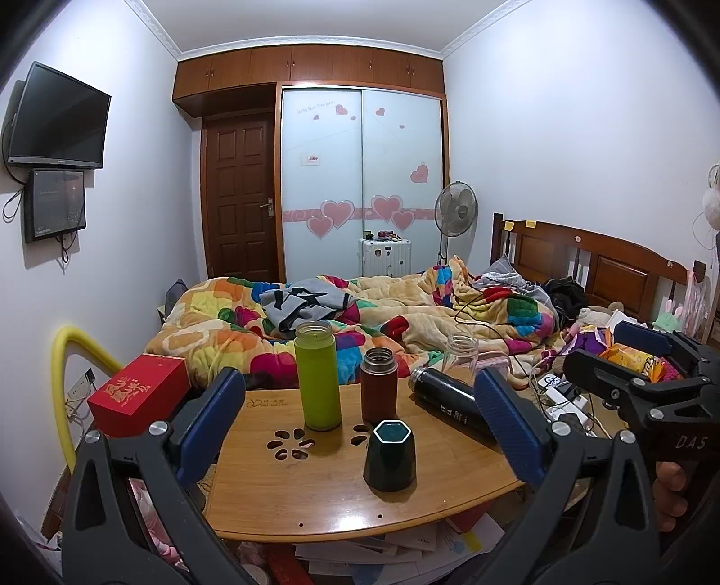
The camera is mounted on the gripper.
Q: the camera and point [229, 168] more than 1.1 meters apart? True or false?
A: true
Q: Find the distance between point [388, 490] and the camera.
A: Point [388, 490] sits about 0.30 meters away.
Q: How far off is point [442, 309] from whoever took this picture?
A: Maybe 1.10 meters.
